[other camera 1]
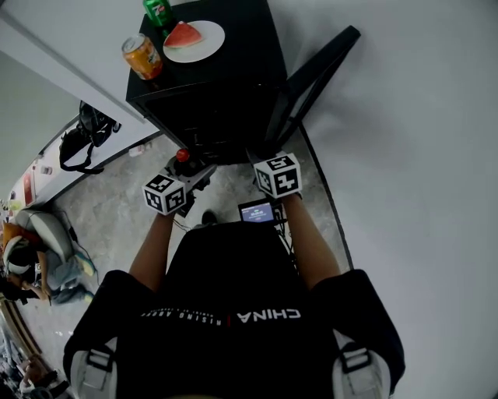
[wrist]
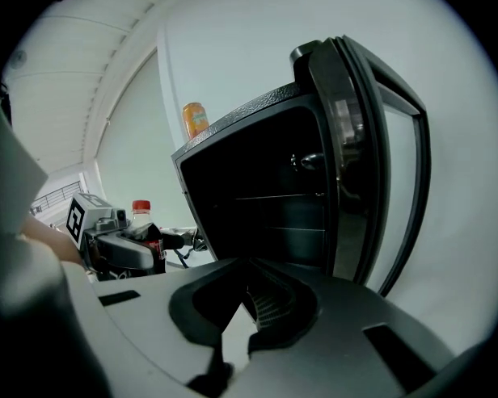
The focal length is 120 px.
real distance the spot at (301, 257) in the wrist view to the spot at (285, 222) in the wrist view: 21.9 centimetres
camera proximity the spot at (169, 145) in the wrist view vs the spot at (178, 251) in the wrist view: the spot at (169, 145) in the wrist view
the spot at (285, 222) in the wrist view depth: 54.1 centimetres
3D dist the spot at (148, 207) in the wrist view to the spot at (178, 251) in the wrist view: 132.7 centimetres
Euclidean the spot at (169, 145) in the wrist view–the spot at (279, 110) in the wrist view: 104.4 centimetres
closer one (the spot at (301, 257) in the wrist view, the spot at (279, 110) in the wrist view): the spot at (279, 110) in the wrist view
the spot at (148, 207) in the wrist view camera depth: 16.7 centimetres
